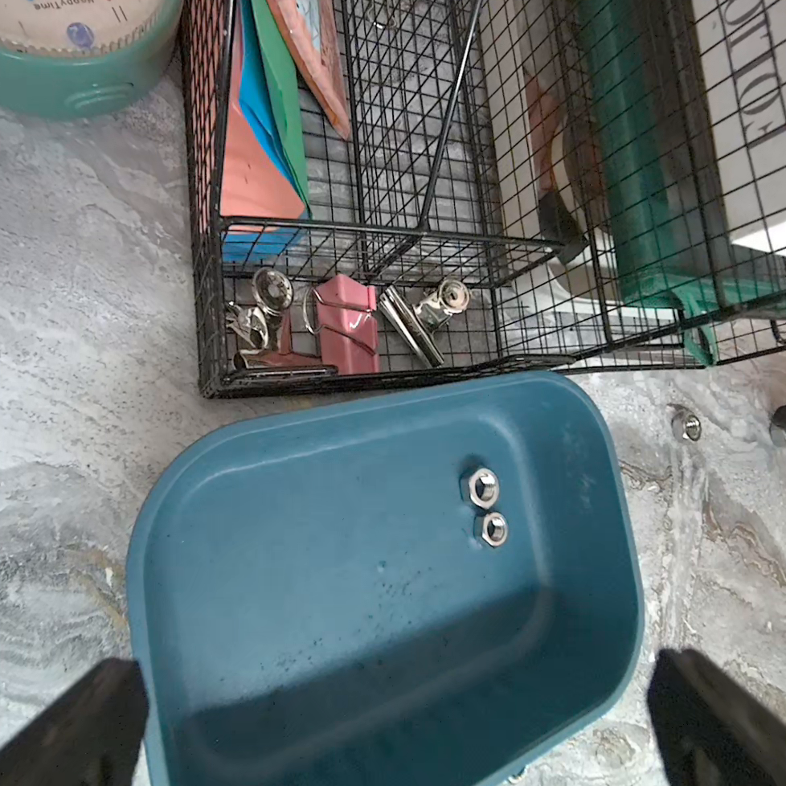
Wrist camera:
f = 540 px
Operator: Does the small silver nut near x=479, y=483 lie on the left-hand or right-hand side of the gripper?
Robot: Right, judging by the image.
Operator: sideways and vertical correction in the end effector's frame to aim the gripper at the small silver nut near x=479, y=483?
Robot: Go 4.8 cm right and 11.5 cm down.
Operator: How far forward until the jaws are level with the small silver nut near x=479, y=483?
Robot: About 19.4 cm, forward only.
